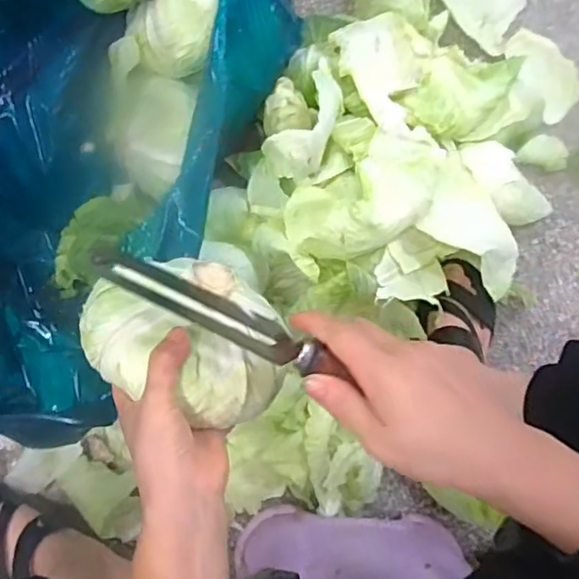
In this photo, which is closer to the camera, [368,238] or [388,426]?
[388,426]

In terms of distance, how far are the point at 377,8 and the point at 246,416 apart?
60.2cm

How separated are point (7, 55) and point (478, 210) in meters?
0.545

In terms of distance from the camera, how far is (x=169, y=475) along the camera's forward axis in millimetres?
337

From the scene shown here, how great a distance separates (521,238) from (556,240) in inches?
1.59

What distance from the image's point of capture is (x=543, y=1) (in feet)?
2.815

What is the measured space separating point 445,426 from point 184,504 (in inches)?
6.06

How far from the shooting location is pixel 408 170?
0.637 metres

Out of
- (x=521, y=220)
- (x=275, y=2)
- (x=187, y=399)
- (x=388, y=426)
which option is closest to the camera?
(x=388, y=426)

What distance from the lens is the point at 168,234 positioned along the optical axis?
53.3 cm

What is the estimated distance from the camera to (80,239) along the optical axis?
655 mm

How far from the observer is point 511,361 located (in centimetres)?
76.1

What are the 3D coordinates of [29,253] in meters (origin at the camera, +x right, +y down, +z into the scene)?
(-0.330, -0.045, 0.679)

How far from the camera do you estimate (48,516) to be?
0.619 meters

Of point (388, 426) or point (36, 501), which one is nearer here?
point (388, 426)

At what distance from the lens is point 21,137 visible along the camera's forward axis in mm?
604

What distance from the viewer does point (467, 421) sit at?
1.093 feet

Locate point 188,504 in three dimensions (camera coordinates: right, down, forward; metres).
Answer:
(-0.063, 0.127, 0.335)

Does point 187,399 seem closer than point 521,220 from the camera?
Yes

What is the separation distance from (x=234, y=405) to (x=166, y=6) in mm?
401

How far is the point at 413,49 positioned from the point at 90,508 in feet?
2.139

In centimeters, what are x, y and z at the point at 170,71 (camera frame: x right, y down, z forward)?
(-12.8, -22.5, 57.9)

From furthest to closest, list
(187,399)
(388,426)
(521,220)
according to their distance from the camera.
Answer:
(521,220) → (187,399) → (388,426)
